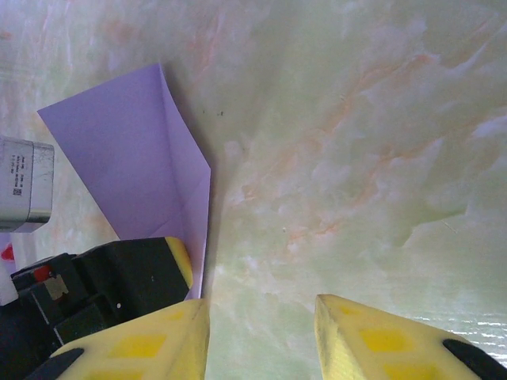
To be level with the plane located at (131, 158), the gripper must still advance 5.6 in.
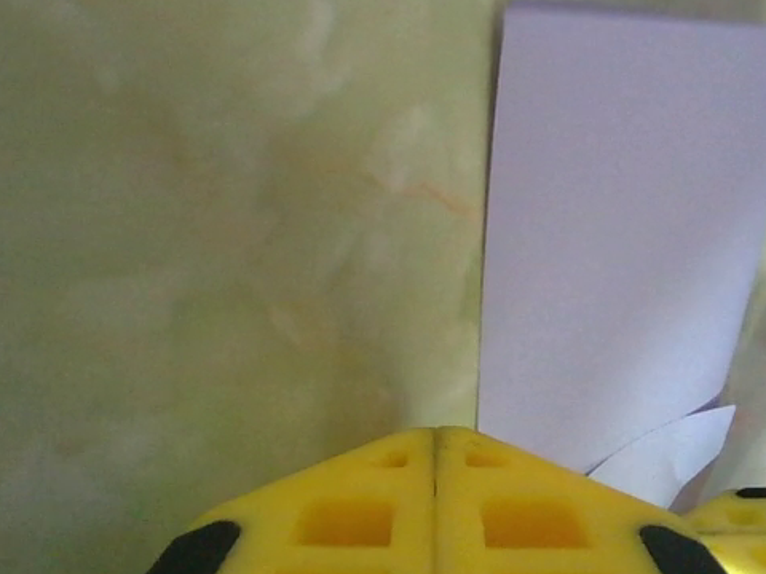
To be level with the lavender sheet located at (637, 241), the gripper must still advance 1.9 in.
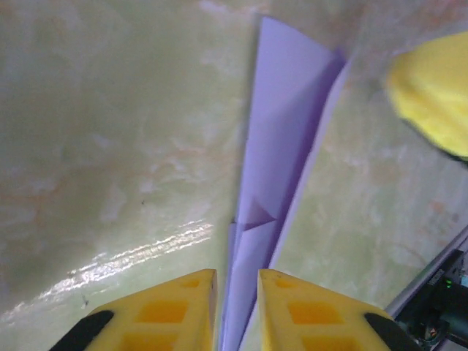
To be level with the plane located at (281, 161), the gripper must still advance 3.1 in.
